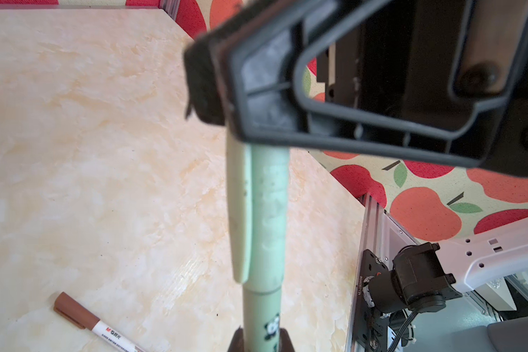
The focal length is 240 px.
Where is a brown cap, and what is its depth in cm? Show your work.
Position in the image: (67, 306)
Endpoints: (56, 298), (93, 327)
Size in the image = √((93 − 56)² + (327 − 298)²) = 47 px
Physical size ≈ 4.1 cm
Depth = focal length × physical size / size in the image = 240 × 4.1 / 47 = 20.9 cm
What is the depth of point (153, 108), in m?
0.412
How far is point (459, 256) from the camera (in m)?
0.338
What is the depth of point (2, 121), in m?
0.276
